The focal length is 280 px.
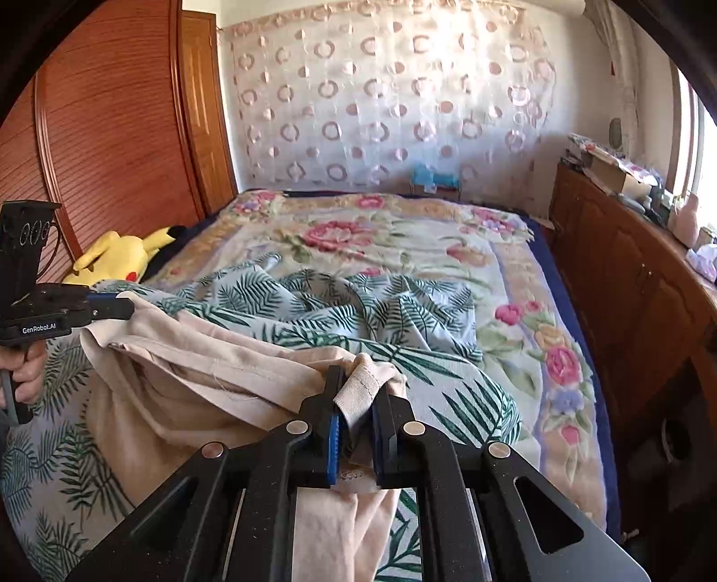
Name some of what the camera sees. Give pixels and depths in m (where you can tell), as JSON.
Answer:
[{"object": "crumpled leaf-print sheet", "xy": [359, 305], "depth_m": 0.672}, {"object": "floral blanket", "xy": [403, 242], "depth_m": 0.997}, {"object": "yellow plush toy", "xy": [119, 258], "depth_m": 0.641}, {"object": "beige garment", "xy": [188, 381]}, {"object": "wooden headboard", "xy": [112, 134]}]

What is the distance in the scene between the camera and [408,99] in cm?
136.1

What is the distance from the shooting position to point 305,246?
99.4cm

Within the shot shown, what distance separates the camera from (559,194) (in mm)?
1328

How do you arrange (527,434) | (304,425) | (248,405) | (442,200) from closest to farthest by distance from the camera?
(304,425), (248,405), (527,434), (442,200)

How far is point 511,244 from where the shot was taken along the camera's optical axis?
3.243ft

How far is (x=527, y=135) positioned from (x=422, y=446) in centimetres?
196.0

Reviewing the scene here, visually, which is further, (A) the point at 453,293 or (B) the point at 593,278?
(B) the point at 593,278

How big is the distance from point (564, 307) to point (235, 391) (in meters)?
0.93

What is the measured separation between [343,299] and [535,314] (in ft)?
1.85

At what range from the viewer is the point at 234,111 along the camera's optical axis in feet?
5.16

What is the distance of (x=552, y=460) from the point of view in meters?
0.38

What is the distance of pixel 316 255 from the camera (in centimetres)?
94.8

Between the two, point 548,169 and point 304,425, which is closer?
point 304,425

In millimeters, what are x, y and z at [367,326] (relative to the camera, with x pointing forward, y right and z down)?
(610, 26, 44)

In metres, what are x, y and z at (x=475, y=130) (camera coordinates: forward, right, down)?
(1.381, 0.758, -1.106)

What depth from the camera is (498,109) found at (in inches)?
48.07

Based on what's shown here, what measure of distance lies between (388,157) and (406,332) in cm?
151.4
